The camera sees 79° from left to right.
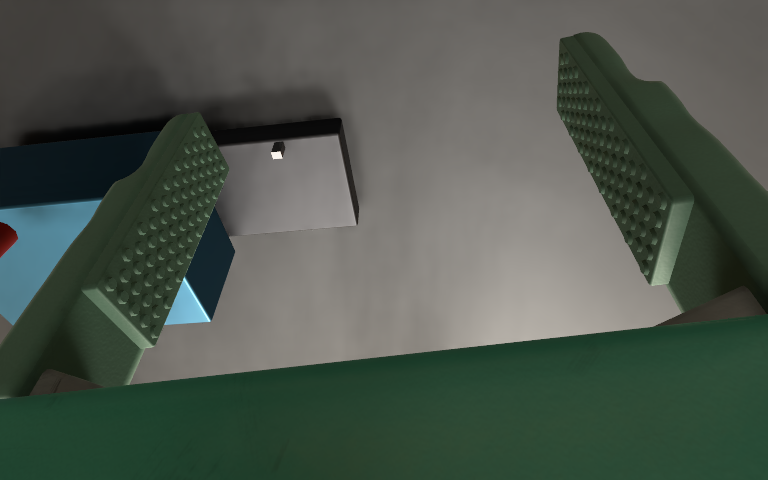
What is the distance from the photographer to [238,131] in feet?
1.036

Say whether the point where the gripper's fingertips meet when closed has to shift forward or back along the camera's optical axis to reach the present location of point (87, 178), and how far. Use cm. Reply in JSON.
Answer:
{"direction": "forward", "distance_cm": 12.3}

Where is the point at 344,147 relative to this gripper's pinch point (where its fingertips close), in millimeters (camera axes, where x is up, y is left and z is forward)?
(24, 25, 175)

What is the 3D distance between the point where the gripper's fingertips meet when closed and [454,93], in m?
0.178

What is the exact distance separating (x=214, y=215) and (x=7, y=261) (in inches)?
4.79

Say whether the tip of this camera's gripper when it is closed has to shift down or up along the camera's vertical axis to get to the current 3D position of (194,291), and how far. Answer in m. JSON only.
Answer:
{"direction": "down", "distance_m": 0.072}

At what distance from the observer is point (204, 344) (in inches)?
19.52

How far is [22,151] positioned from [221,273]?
144mm

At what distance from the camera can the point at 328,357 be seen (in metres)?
0.511

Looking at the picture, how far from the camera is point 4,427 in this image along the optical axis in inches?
2.16

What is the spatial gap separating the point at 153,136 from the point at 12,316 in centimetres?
16.0

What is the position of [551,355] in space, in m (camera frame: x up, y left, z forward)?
(-0.012, -0.017, 0.047)

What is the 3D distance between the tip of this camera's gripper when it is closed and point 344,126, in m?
0.185

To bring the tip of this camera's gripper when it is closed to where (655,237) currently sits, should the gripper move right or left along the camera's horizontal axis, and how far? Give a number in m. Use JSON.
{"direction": "right", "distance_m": 0.051}

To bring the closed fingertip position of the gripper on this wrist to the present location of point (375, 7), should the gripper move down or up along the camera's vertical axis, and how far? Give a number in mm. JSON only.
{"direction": "up", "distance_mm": 94}

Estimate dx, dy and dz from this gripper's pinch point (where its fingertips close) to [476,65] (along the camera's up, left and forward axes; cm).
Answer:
(6.9, -5.9, 14.9)

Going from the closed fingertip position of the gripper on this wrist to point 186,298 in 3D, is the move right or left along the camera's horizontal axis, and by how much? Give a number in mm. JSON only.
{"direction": "left", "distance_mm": 125}

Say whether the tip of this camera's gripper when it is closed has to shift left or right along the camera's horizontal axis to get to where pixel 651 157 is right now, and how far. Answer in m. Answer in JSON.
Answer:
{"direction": "right", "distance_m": 0.050}

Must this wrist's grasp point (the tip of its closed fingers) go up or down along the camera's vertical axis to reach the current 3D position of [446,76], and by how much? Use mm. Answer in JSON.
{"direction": "up", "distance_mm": 64}

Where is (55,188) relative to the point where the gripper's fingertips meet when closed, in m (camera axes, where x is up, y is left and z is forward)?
(-0.010, 0.180, 0.119)
